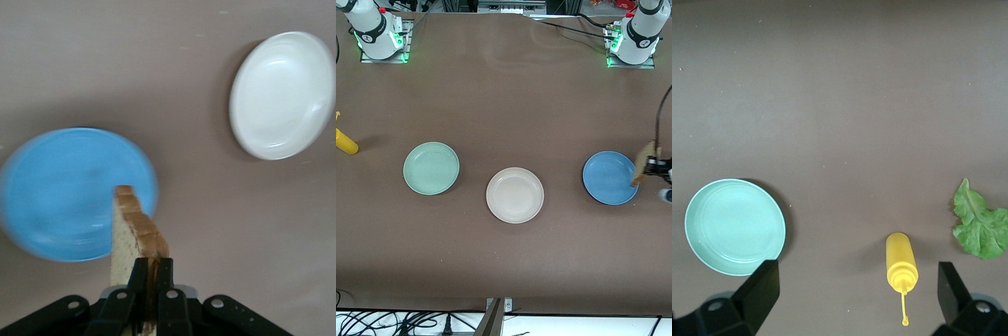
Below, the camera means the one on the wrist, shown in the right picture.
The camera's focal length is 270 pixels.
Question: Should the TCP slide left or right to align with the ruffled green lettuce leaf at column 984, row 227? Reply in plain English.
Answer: To reach the ruffled green lettuce leaf at column 984, row 227, the hand has to go right.

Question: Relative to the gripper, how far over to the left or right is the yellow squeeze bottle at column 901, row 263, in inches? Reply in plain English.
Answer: For the fingers to line up with the yellow squeeze bottle at column 901, row 263, the hand should shift 1.9 inches right.

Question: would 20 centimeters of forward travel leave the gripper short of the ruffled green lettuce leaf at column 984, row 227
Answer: yes

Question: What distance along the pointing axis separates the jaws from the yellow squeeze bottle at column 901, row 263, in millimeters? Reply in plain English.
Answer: In the gripper's forward direction, the gap from the tips to the yellow squeeze bottle at column 901, row 263 measures 241 millimeters.

